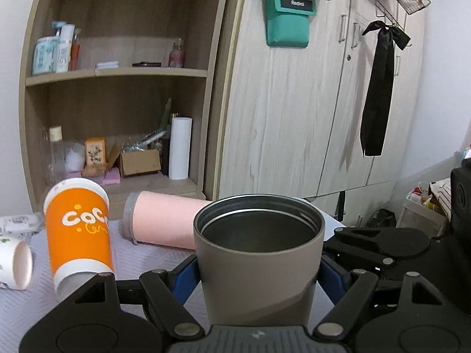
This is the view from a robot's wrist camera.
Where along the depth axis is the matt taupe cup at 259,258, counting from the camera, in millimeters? It's roughly 96mm from the lens.
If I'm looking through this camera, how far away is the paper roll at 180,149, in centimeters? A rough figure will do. 65cm or so.
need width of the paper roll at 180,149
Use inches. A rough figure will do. Looks like 2in.
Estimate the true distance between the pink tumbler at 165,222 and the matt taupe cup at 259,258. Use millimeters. It comes to 190mm.
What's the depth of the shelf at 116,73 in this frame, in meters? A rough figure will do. Depth: 0.42m.
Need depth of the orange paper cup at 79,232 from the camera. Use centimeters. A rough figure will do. It's 17cm away.
